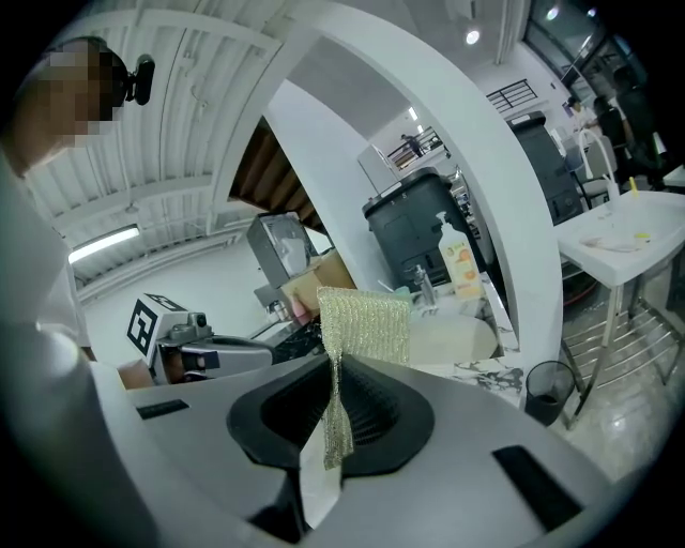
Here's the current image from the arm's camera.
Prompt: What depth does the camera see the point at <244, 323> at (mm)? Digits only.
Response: 2818

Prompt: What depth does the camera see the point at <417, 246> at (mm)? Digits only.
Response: 906

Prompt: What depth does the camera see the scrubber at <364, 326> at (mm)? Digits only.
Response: 115

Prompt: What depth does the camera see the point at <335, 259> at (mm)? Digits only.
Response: 1149

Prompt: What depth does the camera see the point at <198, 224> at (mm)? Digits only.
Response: 2237

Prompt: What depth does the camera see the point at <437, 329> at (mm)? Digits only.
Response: 537

